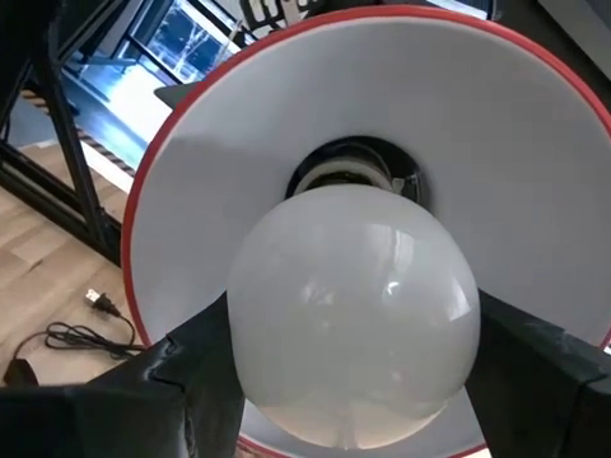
Compared with pixel (134, 279), pixel (127, 146) is farther from the lens by 252.1 cm.
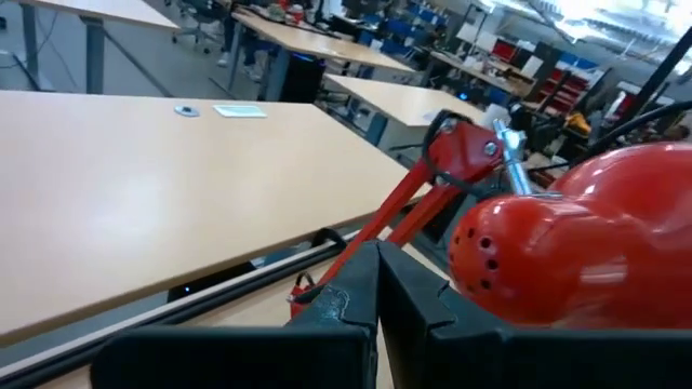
Compared with pixel (83, 310), pixel (157, 157) is farther from the lens by 37.3 cm.
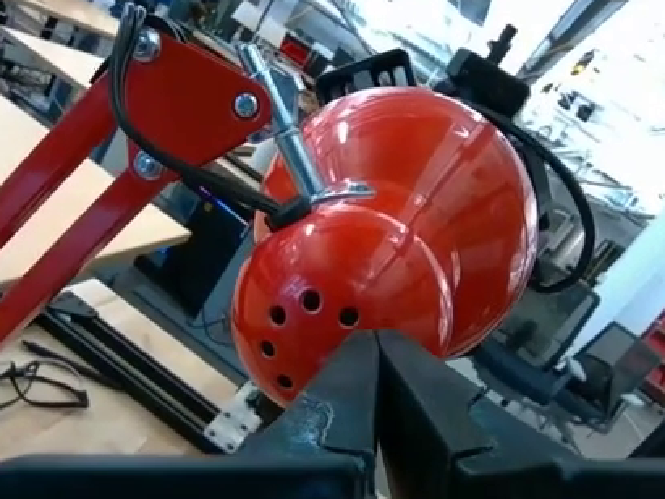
Compared with pixel (180, 328), pixel (562, 428) is farther from the lens by 125.8 cm.
